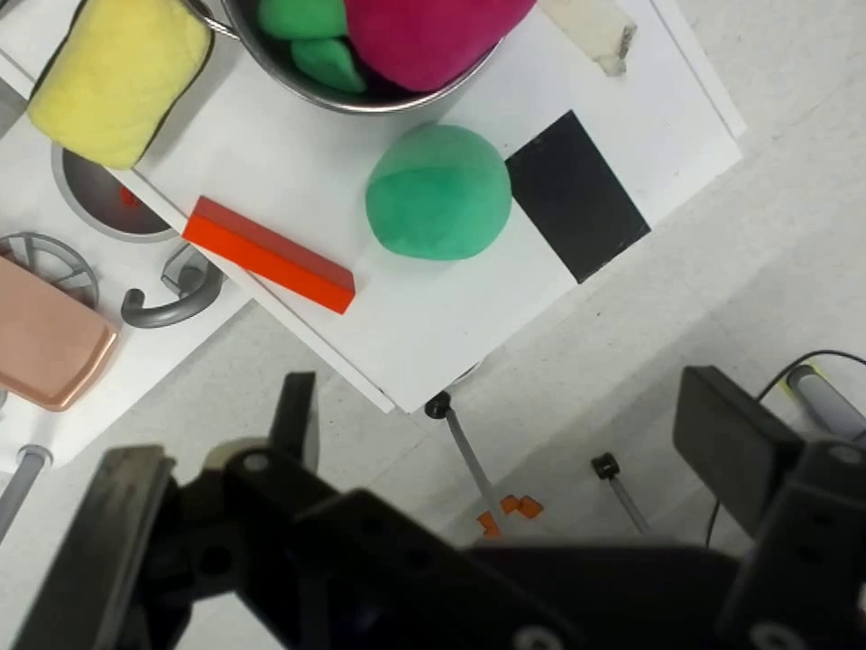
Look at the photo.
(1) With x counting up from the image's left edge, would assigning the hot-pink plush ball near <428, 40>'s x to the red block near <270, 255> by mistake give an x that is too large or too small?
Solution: too large
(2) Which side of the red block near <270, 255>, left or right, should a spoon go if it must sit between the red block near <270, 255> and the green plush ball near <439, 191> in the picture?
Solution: right
